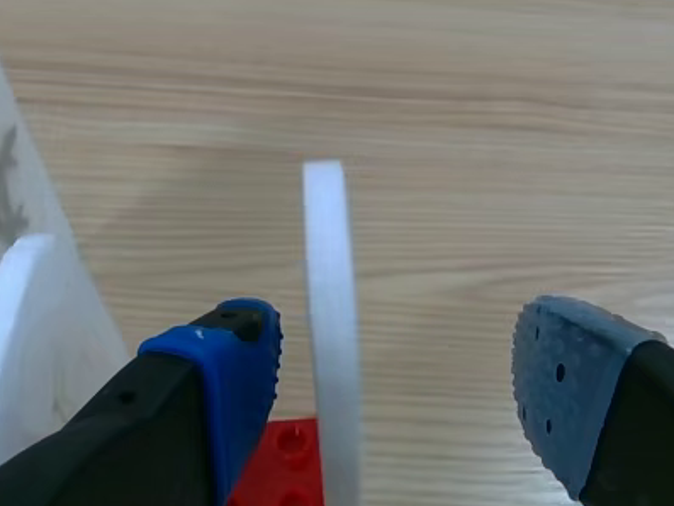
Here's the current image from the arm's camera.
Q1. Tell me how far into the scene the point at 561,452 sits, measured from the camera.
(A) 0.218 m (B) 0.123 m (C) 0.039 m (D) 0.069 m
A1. B

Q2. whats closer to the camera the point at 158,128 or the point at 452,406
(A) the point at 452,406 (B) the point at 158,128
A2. A

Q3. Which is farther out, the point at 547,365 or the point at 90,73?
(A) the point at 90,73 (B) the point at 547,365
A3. A

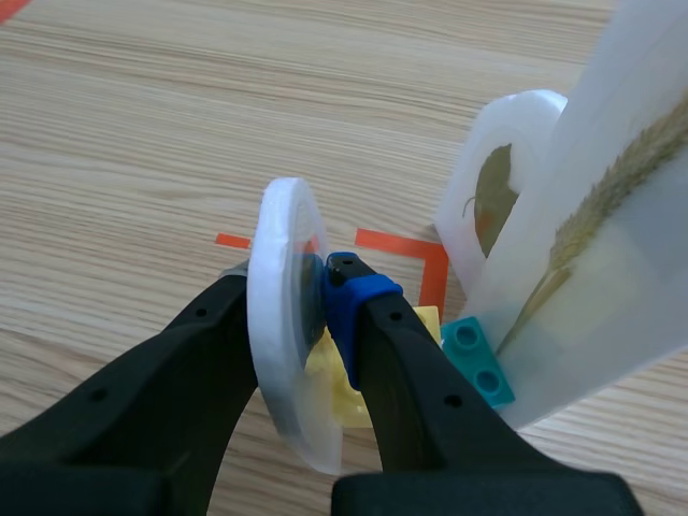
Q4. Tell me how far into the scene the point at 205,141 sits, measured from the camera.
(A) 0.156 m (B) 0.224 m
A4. B

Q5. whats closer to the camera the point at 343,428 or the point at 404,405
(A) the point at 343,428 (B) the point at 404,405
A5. B

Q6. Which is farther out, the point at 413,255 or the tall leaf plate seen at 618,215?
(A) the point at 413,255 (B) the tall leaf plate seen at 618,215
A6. A

